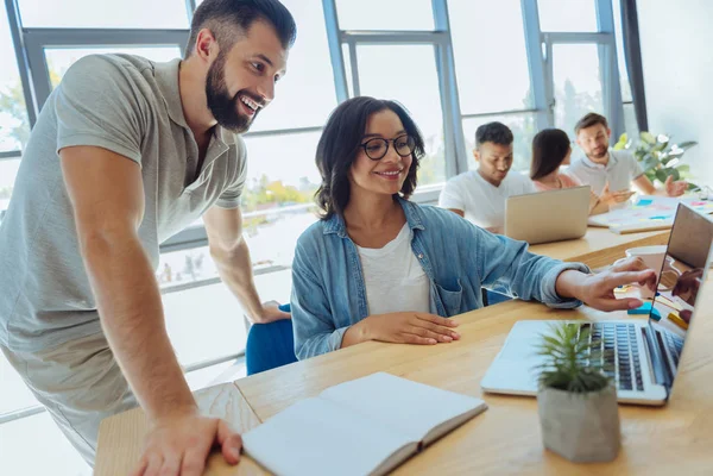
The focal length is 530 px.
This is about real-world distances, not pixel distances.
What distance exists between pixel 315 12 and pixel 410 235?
298cm

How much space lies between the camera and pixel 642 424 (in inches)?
28.4

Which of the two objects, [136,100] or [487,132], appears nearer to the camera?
[136,100]

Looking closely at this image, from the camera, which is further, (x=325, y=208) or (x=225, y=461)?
(x=325, y=208)

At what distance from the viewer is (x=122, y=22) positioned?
3.32 m

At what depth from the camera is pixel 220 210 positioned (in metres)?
2.09

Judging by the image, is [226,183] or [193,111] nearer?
[193,111]

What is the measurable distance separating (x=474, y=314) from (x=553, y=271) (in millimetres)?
212

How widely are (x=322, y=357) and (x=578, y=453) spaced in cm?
60

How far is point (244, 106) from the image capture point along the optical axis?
1530 millimetres

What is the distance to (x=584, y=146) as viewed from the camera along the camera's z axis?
389 centimetres

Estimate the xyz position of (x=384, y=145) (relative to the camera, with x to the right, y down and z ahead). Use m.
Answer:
(0.09, -0.29, 1.66)

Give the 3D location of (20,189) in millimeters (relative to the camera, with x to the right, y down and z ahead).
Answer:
(-887, -127, 1406)

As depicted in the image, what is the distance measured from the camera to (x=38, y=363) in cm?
146

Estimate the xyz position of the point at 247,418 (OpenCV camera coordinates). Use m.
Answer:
(-0.18, 0.30, 0.90)

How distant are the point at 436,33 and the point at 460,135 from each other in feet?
2.89

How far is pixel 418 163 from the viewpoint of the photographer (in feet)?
6.05

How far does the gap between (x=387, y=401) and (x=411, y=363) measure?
207mm

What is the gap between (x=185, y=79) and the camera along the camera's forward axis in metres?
1.52

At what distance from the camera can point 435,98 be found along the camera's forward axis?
4.65m

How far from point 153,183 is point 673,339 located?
49.2 inches

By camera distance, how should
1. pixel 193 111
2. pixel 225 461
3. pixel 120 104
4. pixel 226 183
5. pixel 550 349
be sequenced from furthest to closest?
pixel 226 183 → pixel 193 111 → pixel 120 104 → pixel 225 461 → pixel 550 349

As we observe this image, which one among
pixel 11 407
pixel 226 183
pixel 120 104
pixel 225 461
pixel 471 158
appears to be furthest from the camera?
pixel 471 158
